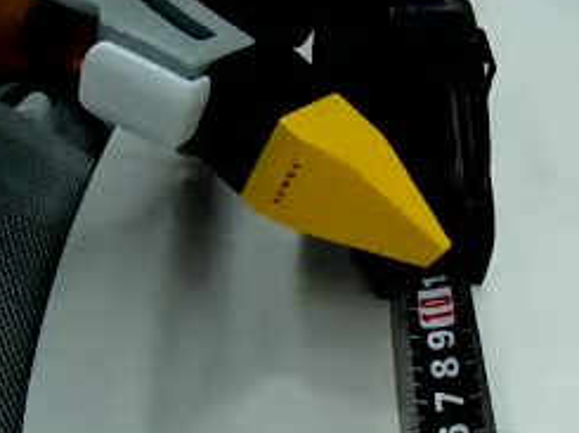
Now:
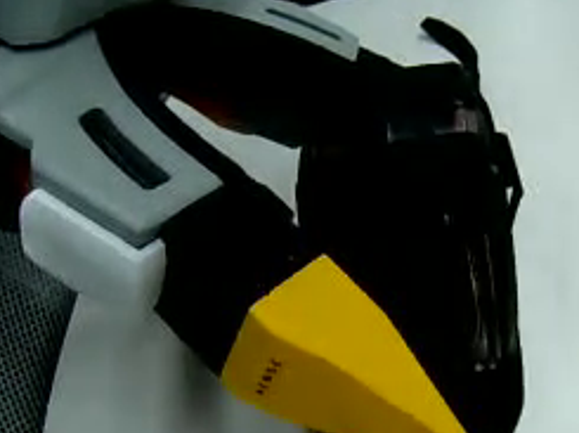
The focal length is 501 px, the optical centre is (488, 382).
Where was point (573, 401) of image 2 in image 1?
[546, 267]
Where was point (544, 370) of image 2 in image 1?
[520, 241]
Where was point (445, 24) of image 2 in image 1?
out of view
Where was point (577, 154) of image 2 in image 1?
[554, 73]
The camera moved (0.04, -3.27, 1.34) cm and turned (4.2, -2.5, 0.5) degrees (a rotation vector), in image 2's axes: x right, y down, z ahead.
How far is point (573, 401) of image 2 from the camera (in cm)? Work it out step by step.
In image 1: (546, 267)
Lens distortion: small
Corrected for the turn = (546, 267) rotated by (-4.2, 2.5, -0.5) degrees = (566, 304)
Parallax in y = 304 - 401 = -97 px
Pixels from centre = 304 - 382 = -78 px
Depth = (focal length * move down - pixels from centre * move ahead) / parallax = (501 * (-3.27) - (-78) * 1.34) / (-97) = (-1638.27 - (-104.52)) / (-97) = -1533.75 / (-97) = 15.8 cm
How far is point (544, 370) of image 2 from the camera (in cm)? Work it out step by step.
In image 1: (520, 241)
Lens distortion: small
Corrected for the turn = (520, 241) rotated by (-4.2, 2.5, -0.5) degrees = (540, 279)
Parallax in y = 279 - 370 = -91 px
Pixels from centre = 279 - 382 = -103 px
Depth = (focal length * move down - pixels from centre * move ahead) / parallax = (501 * (-3.27) - (-103) * 1.34) / (-91) = (-1638.27 - (-138.02)) / (-91) = -1500.25 / (-91) = 16.5 cm
